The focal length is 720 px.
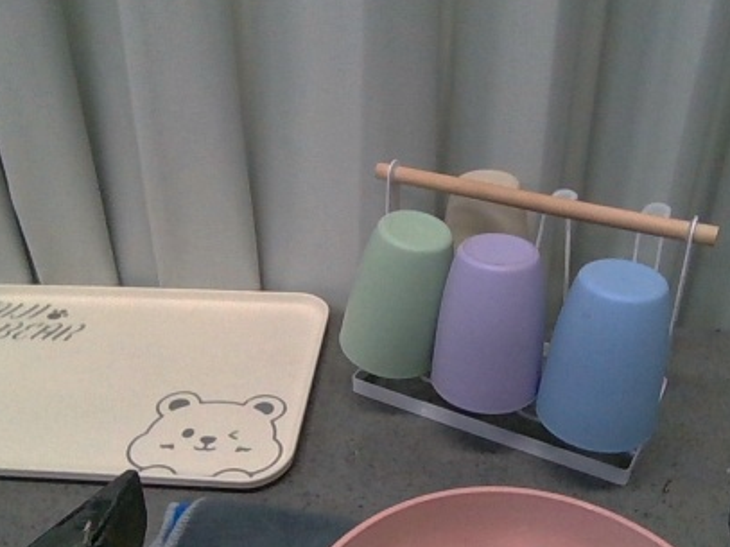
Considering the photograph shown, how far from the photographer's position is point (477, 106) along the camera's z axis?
63.9 cm

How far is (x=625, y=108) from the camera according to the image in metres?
0.64

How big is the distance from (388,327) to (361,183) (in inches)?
7.39

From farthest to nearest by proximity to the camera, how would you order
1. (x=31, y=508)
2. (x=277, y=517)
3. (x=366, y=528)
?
(x=31, y=508)
(x=277, y=517)
(x=366, y=528)

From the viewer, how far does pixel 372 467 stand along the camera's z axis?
512 millimetres

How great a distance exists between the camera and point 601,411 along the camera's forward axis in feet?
1.42

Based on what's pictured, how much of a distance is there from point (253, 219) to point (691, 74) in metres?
0.40

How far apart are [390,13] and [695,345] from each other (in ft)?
1.33

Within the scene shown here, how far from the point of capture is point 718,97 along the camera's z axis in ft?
2.02

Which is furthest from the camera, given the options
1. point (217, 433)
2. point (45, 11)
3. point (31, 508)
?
point (45, 11)

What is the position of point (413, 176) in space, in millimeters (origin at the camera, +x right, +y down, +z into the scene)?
(38, -74, 563)

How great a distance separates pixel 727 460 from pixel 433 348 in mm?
234

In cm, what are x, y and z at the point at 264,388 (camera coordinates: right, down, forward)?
(-8.4, 9.6, 59.3)

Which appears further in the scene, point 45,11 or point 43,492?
point 45,11

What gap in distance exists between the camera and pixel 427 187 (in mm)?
561

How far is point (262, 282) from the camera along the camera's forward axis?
2.396 ft

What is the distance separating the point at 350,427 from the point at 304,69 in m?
0.30

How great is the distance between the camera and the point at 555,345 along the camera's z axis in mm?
453

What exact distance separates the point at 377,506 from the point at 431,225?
197 mm

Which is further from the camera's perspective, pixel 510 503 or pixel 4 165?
pixel 4 165

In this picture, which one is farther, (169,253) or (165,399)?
(169,253)

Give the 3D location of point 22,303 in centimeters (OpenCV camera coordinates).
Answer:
(-35.1, 3.2, 72.8)

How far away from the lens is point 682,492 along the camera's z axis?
486 millimetres
